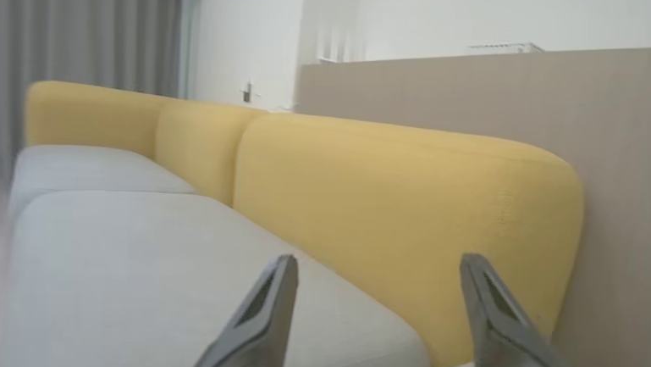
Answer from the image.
Prompt: what depth is the surface at (322, 2) at
Tell me briefly.
Response: It's about 1852 mm away.

Prompt: the surface at (119, 107) vs the surface at (360, 354), which is further away
Tell me briefly.
Response: The surface at (119, 107) is more distant.

Prompt: In this image, which is closer: the surface at (113, 266) or the surface at (361, 128)? Tell me briefly.
Response: That would be the surface at (113, 266).

